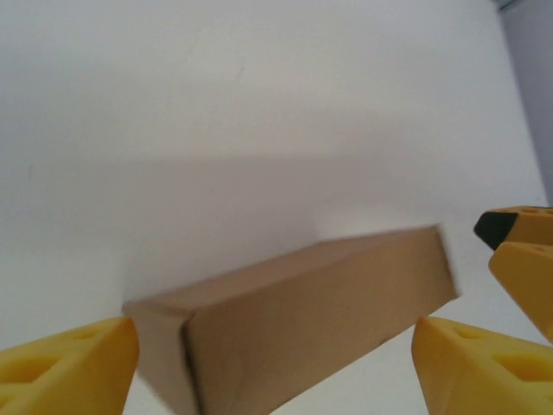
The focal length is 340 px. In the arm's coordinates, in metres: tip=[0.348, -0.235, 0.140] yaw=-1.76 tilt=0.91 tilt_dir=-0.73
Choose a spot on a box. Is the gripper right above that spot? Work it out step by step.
Box: at (302, 320)
Going straight down, the gripper lands at: (240, 329)
Error right in the picture ≈ 0.027 m
Error up in the picture ≈ 0.003 m
Picture right, in the arm's axes = (cos(yaw), sin(yaw)) = (cos(-1.76), sin(-1.76)) = (-0.188, -0.982)
Picture up, in the arm's axes = (-sin(yaw), cos(yaw)) = (0.982, -0.188)
Move = error right × picture right + error up × picture up = 0.027 × (-0.188, -0.982) + 0.003 × (0.982, -0.188) = (-0.002, -0.027) m
New position = tip + move = (0.348, -0.235) + (-0.002, -0.027) = (0.346, -0.262) m
Distance to move = √((-0.002)² + (-0.027)²) = 0.027 m
Lined up (within 0.02 m)? 0.027 ≥ 0.02, so no
